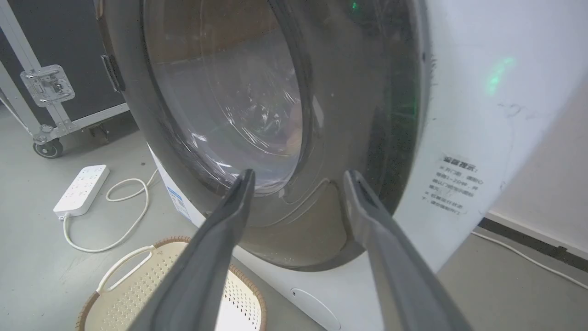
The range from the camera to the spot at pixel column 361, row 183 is 96 mm.
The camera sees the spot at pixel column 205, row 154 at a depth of 398 mm.
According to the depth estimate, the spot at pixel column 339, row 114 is 151 mm from the camera.
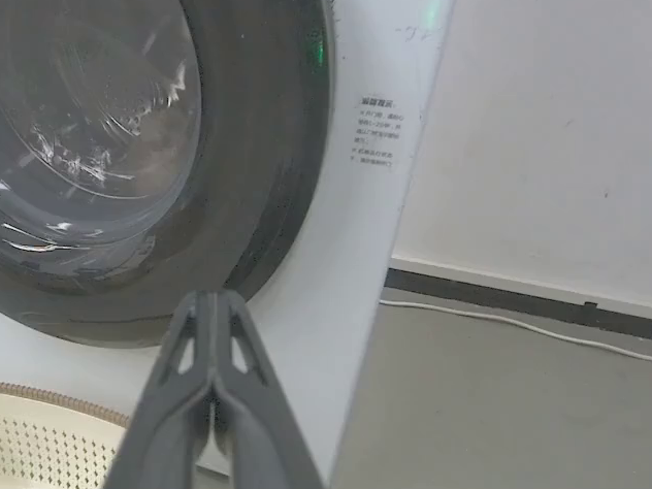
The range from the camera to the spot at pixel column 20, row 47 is 420 mm.
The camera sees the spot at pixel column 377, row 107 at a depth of 366 mm.
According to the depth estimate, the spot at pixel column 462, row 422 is 793 mm from the camera.
